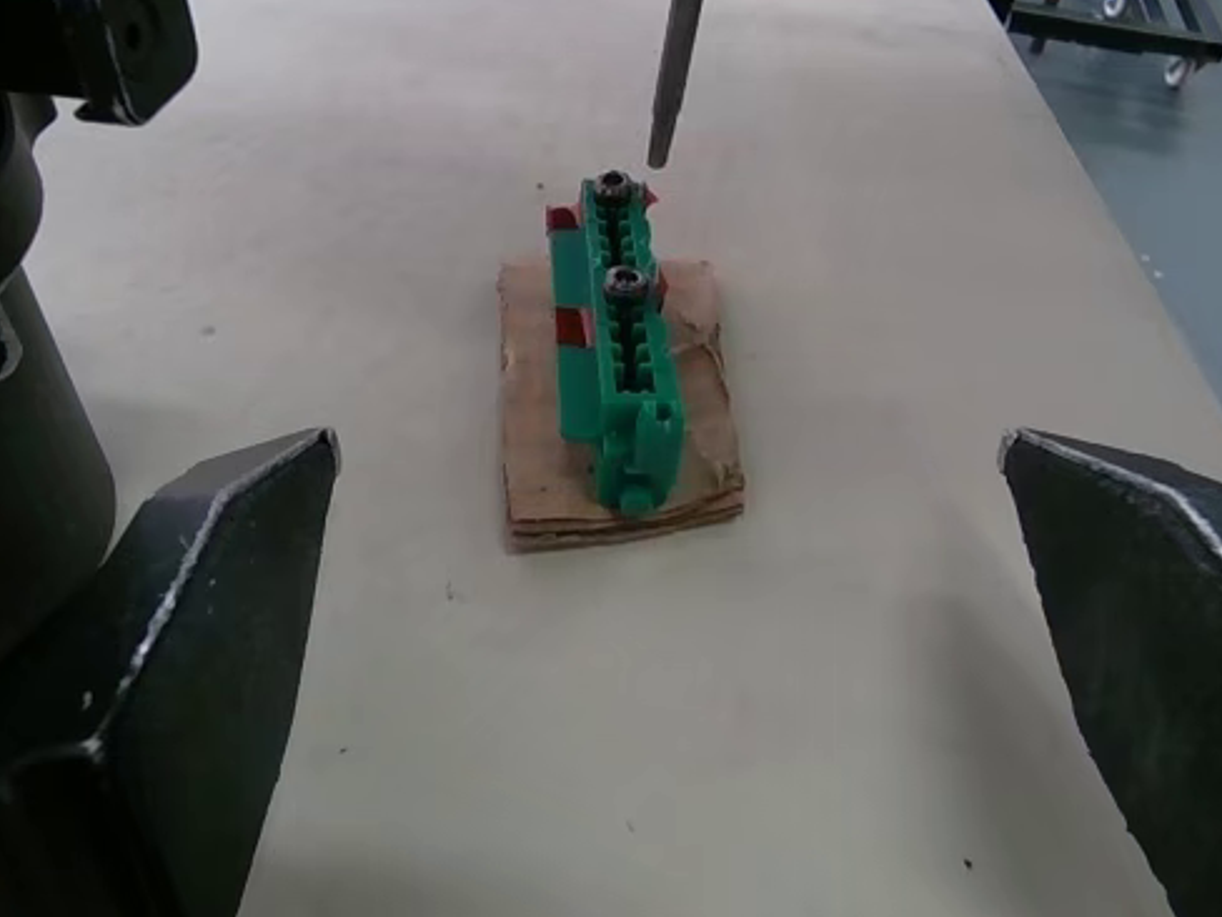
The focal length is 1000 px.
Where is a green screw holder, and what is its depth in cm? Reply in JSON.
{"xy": [622, 404], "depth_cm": 10.5}
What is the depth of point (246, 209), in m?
0.153
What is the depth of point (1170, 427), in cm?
12.9
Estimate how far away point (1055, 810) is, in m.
0.091
